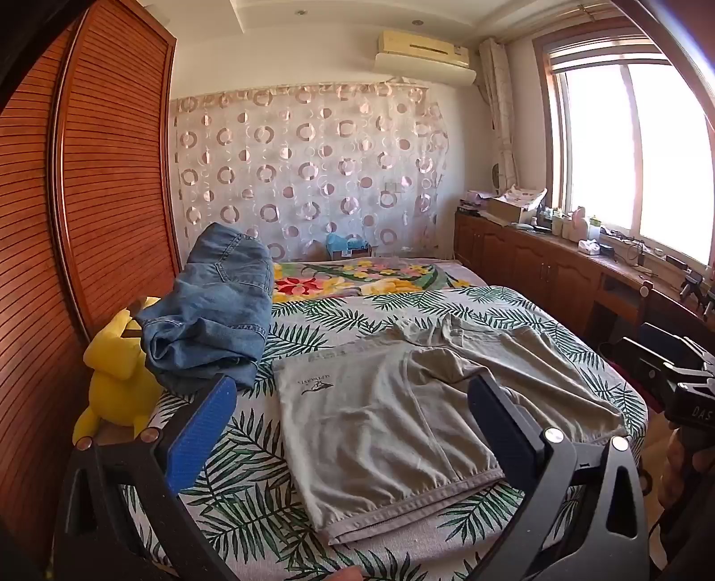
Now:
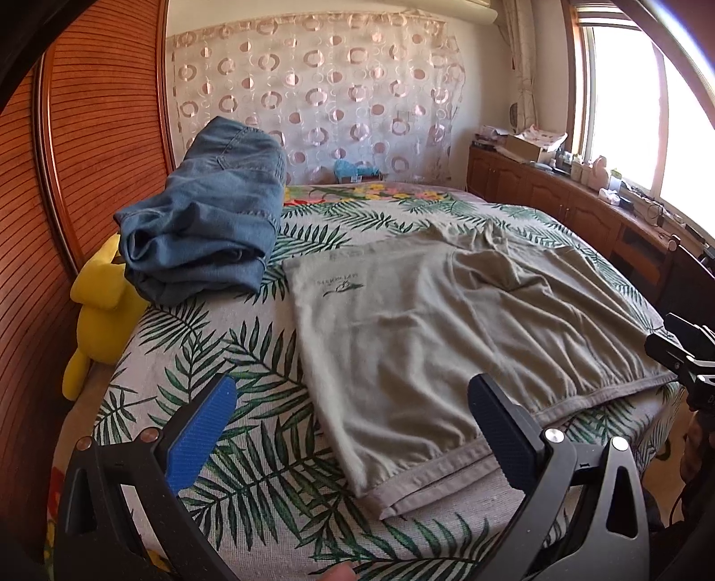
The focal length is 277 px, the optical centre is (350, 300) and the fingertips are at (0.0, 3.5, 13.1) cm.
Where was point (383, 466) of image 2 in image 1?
[334, 514]
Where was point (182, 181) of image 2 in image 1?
[189, 290]
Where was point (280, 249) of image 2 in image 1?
[270, 349]
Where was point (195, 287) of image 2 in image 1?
[204, 382]
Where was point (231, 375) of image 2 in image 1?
[234, 451]
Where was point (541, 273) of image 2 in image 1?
[488, 362]
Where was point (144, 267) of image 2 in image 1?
[164, 366]
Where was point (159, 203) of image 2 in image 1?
[172, 311]
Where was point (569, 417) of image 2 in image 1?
[489, 484]
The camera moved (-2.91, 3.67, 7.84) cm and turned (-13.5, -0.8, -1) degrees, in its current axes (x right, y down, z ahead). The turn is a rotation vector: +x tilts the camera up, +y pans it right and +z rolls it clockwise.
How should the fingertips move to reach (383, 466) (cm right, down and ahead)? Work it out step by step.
Same point in image 1: (334, 514)
Lens distortion: too large to triangulate
Depth by eye ≈ 12.6 cm
Right of the camera ≈ 1.7 cm
Down from the camera ≈ 8.7 cm
From the fingertips = (right, down, depth) - fingertips = (1.7, 8.7, 12.6) - (0.0, 3.5, 13.1) = (1.7, 5.2, -0.5) cm
Would the fingertips close on that exact spot? no
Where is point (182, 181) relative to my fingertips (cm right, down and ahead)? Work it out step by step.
Same point in image 1: (189, 290)
Lens distortion: too large to triangulate
Depth by eye ≈ 23.3 cm
Right of the camera ≈ -17.8 cm
Down from the camera ≈ -12.6 cm
From the fingertips = (right, down, depth) - fingertips = (-17.8, -12.6, 23.3) - (0.0, 3.5, 13.1) = (-17.8, -16.1, 10.2) cm
Would the fingertips close on that exact spot? no
